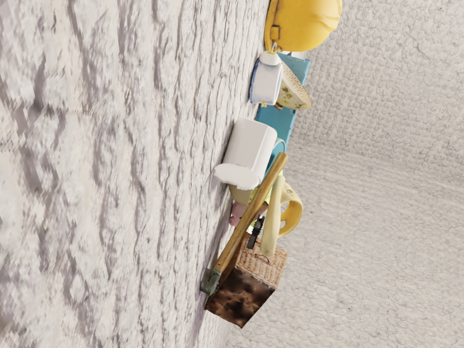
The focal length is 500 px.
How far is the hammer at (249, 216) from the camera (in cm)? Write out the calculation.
Edge pixels: (284, 153), (203, 292)
Real span across the view: about 33.4 cm
Apparent span = sqrt((284 - 203)^2 + (292 - 153)^2) = 161 px
Distance from the camera = focal length * real span / apparent span = 500 * 33.4 / 161 = 103.7 cm
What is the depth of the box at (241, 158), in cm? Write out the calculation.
Edge pixels: (259, 122), (233, 185)
Real span across the view: about 11.2 cm
Apparent span = sqrt((259 - 233)^2 + (185 - 122)^2) = 68 px
Distance from the camera = focal length * real span / apparent span = 500 * 11.2 / 68 = 82.4 cm
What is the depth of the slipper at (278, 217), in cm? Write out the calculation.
Edge pixels: (282, 174), (264, 256)
Real span across the view: about 18.6 cm
Apparent span = sqrt((282 - 264)^2 + (256 - 174)^2) = 84 px
Distance from the camera = focal length * real span / apparent span = 500 * 18.6 / 84 = 110.7 cm
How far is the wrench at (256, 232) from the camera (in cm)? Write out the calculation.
Edge pixels: (262, 216), (248, 248)
Real span across the view: about 7.9 cm
Apparent span = sqrt((262 - 248)^2 + (248 - 216)^2) = 35 px
Distance from the camera = focal length * real span / apparent span = 500 * 7.9 / 35 = 112.9 cm
